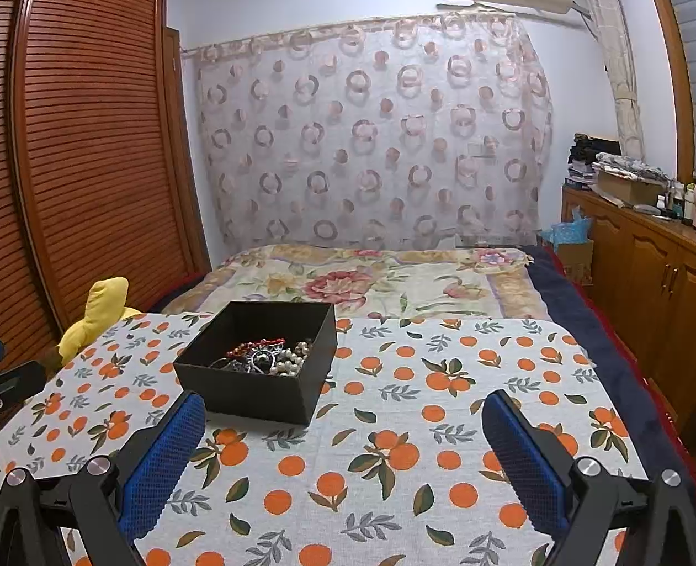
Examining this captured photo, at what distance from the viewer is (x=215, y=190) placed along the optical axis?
225.5 centimetres

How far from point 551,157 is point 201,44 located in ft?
8.309

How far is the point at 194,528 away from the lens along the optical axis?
180 mm

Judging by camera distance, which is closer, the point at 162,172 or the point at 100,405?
the point at 100,405

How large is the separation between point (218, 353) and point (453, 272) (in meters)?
1.074

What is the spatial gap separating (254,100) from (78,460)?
7.407 ft

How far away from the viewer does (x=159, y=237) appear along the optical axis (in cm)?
118.5

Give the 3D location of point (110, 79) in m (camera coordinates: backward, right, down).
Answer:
(-0.805, -0.814, -0.720)

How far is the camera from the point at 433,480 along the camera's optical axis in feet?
0.703

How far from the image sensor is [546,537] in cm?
14.9

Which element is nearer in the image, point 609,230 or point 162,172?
point 162,172

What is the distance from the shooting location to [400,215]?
2152 millimetres

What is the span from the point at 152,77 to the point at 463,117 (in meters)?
1.708

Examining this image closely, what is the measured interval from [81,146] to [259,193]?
4.925 feet

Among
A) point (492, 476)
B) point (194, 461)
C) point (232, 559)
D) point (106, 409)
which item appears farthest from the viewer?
point (106, 409)

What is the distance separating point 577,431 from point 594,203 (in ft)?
5.998

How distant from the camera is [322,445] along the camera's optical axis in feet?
0.842

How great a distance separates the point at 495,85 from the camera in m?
1.702

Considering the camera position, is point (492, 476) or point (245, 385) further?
point (245, 385)

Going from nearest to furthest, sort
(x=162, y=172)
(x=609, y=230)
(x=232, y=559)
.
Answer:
(x=232, y=559)
(x=162, y=172)
(x=609, y=230)

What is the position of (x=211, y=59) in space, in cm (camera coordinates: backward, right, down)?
(-186.2, -94.2, -157.8)

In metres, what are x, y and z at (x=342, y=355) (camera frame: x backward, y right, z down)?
(-0.374, -0.006, 0.081)

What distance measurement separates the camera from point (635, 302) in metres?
1.132
